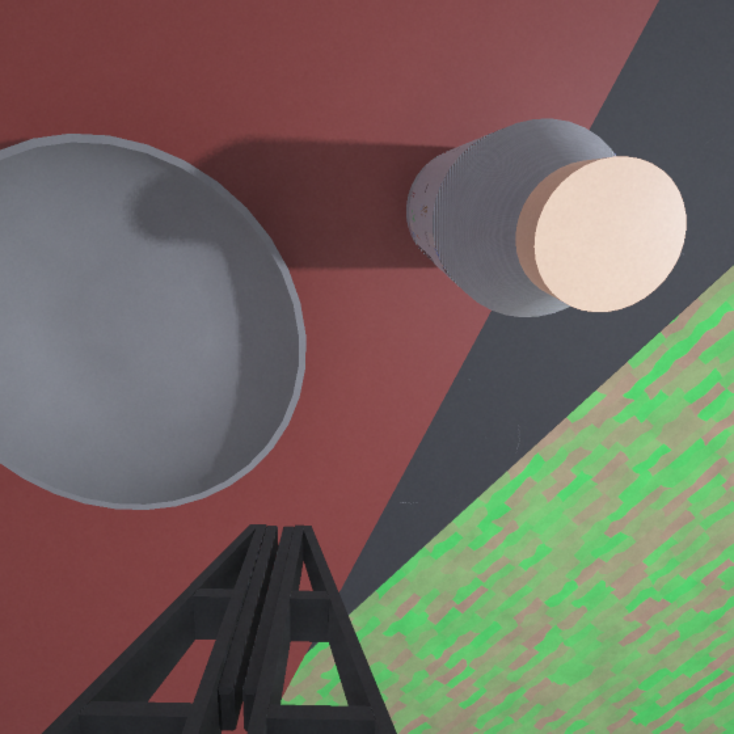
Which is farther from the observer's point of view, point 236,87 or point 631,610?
point 631,610

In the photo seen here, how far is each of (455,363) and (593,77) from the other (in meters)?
0.141

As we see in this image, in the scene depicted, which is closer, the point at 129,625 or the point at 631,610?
the point at 129,625

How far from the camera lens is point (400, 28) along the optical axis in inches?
8.72

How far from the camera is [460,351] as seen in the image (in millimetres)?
268

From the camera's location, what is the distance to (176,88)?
22.7cm

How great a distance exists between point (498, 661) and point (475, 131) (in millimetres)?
1249

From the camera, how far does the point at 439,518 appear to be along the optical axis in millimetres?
300

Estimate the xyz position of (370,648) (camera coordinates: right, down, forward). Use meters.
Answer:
(0.007, 0.623, 1.167)

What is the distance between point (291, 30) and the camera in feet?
0.725

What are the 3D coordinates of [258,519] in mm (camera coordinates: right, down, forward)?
(-61, 86, 297)

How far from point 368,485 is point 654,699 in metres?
1.361

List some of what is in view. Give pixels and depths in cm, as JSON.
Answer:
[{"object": "bottle", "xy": [562, 228], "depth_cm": 10.3}, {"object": "bowl", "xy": [138, 325], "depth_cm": 25.6}]

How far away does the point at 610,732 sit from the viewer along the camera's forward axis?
4.153ft

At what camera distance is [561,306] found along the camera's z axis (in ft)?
0.476

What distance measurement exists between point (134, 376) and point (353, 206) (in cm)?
13.7

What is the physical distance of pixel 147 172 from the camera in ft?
0.706

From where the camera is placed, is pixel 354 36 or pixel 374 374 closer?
pixel 354 36
